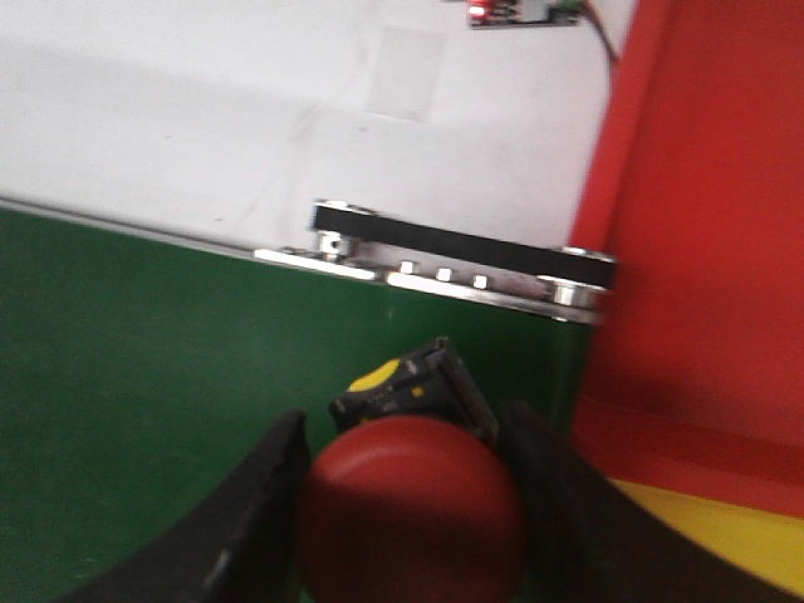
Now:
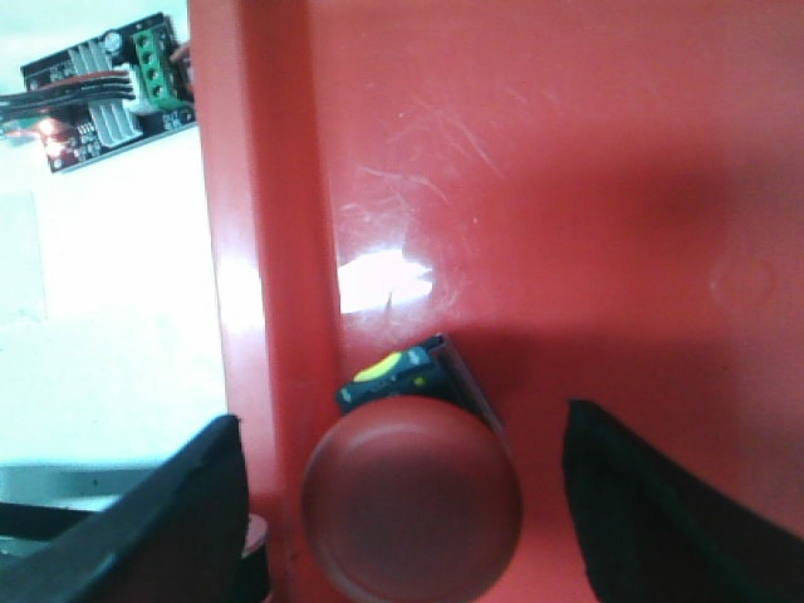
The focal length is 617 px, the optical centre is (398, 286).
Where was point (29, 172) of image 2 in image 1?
[449, 22]
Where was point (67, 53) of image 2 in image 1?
out of view
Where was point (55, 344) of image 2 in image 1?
[429, 143]
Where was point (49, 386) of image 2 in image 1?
[415, 169]
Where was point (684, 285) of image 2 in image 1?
out of view
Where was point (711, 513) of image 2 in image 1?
on the gripper
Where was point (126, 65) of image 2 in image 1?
out of view
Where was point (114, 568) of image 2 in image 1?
on the gripper
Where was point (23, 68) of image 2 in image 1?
out of view
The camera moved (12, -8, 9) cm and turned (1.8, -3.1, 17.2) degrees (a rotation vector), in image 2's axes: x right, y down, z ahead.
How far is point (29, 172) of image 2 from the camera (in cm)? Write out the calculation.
In image 1: (449, 22)
Lens distortion: small
Without the rotation = (449, 22) rotated by (-1.8, 3.1, -17.2) degrees = (405, 36)
Parallax in x = 405 − 29 = 376 px
Pixels from centre = 405 − 398 = 7 px
Depth = (focal length × move right − pixels from centre × move ahead) ÷ parallax = (617 × 12 − 7 × 9) ÷ 376 = (7404 − 63) ÷ 376 = 7341 ÷ 376 = 19.5 cm
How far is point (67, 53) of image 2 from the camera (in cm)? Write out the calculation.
In image 1: out of view, so can't triangulate
Depth by eye ≈ 18.9 cm
